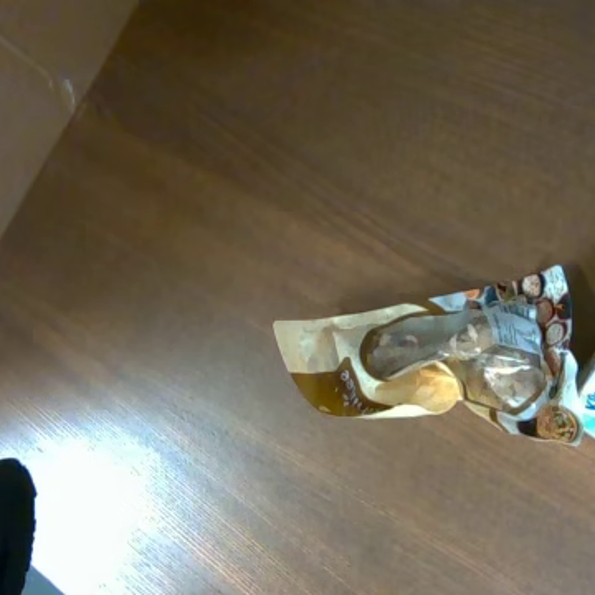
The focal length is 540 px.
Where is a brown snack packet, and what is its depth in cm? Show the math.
Location: (407, 357)
Opposite edges: (312, 405), (570, 354)
Size in pixels = sqrt((570 - 312)**2 + (405 - 354)**2) = 263 px
Real size ~ 18.0 cm
Distance from the camera = focal length * real size / size in pixels = 540 * 18.0 / 263 = 37.0 cm
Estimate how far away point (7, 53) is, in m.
0.47
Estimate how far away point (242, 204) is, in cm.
48.6
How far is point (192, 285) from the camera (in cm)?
48.3
